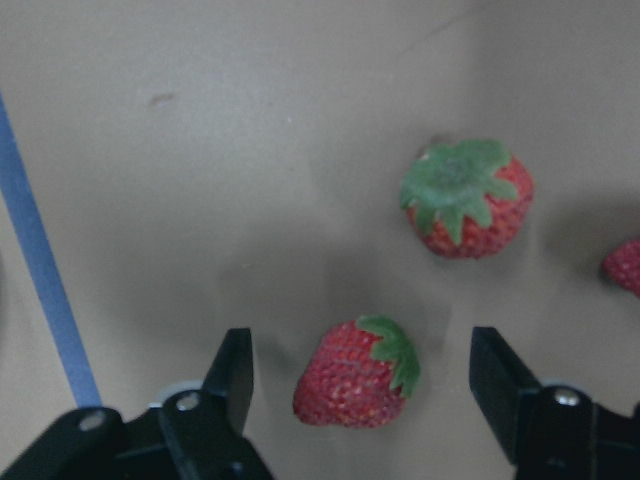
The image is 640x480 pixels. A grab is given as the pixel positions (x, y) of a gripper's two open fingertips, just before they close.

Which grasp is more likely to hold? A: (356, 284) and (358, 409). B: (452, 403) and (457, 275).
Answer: A

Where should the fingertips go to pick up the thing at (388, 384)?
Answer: [[270, 304], [446, 402]]

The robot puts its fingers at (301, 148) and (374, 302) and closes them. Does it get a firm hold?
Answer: No

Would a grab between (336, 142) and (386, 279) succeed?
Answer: No

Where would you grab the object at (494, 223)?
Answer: [[382, 250], [543, 124]]

